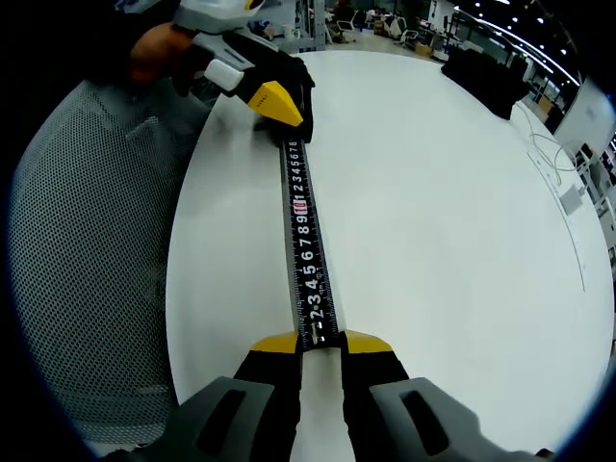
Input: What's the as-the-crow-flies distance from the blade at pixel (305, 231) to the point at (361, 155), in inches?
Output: 4.2in
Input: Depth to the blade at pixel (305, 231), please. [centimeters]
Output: 14.2cm
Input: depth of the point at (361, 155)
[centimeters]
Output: 19.0cm
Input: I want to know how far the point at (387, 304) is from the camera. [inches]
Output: 5.2in
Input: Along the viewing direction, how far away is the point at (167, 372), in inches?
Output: 4.4in
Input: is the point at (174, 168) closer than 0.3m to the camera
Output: Yes
